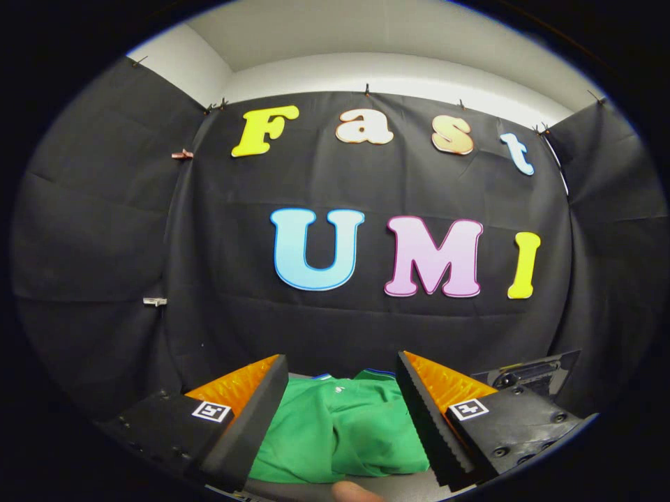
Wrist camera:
Estimate how far the spot at (430, 146) lies from the spot at (206, 119) in the physical scene.
Answer: About 120.2 centimetres apart.
Give me the depth of the spot at (458, 293).
Answer: Its depth is about 73.3 centimetres.
Which is closer to where the photo was taken from, the spot at (206, 119) or the spot at (495, 142)?
Answer: The spot at (495, 142) sits closer.
If I drew a straight line from the spot at (458, 293) to the spot at (495, 142), how long would it be?
Answer: The distance is about 87.2 centimetres.
How far off is the spot at (389, 226) from whoever took this picture?
Answer: About 77.9 centimetres.
Compute the depth of the spot at (529, 230) in camera coordinates.
Answer: Maybe 72.0 centimetres.
How far off is the spot at (470, 302) from the spot at (389, 226)?
Answer: Straight line: 46.1 centimetres.
